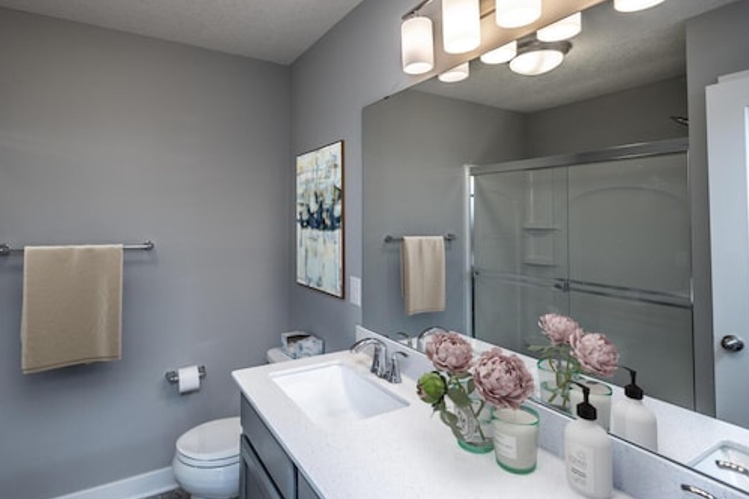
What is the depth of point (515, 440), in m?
0.862
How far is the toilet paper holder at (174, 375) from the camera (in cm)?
209.0
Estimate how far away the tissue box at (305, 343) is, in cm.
202.3
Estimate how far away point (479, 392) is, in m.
0.949
